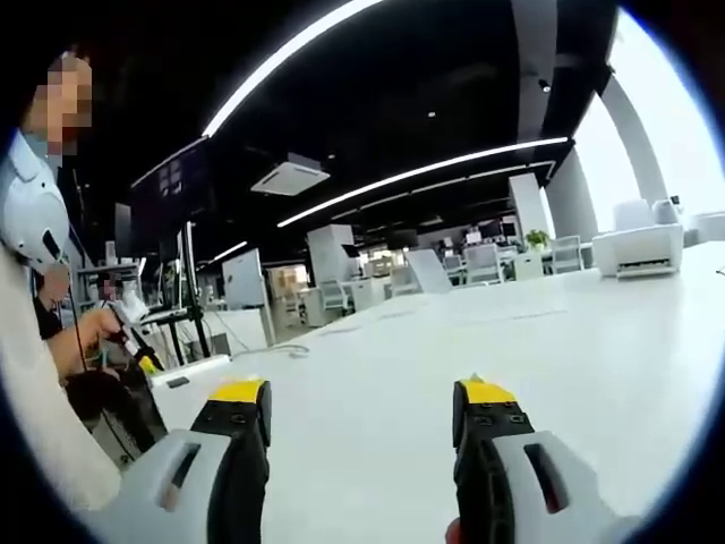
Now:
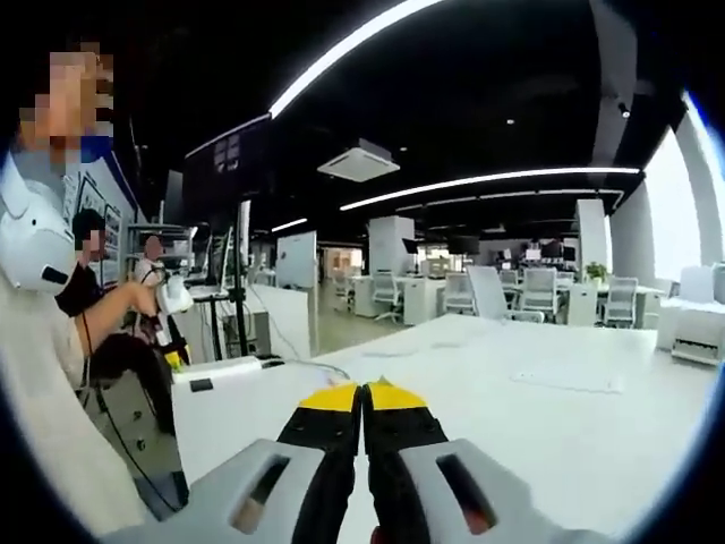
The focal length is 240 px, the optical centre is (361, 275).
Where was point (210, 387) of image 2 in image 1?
[186, 381]
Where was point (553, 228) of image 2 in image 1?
[489, 209]
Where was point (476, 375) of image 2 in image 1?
[423, 328]
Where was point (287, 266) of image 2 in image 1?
[235, 289]
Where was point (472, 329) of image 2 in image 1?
[418, 301]
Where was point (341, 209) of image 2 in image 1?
[278, 226]
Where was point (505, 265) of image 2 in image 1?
[448, 253]
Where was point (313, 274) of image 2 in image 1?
[261, 291]
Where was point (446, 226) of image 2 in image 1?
[383, 226]
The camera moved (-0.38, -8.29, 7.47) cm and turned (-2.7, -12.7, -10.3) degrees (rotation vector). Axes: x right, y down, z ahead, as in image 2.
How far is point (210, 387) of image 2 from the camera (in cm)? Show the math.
Match in image 1: (186, 381)
Lens distortion: too large to triangulate
Depth ≈ 37.2 cm
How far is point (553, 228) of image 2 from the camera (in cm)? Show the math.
Match in image 1: (489, 209)
Lens distortion: too large to triangulate
Depth ≈ 412.3 cm
